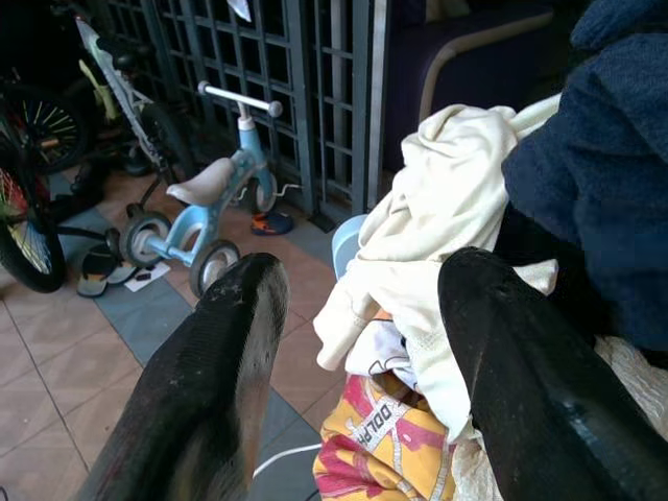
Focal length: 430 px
What's the z-distance of the spot at column 270, row 241 from the camera in feet? A rough figure will do. Just the number.
=> 4
Is the spot at column 331, row 86 nearer the camera than the cream shirt at column 438, row 223 is? Write "none" for anything that's not in the picture.
=> no
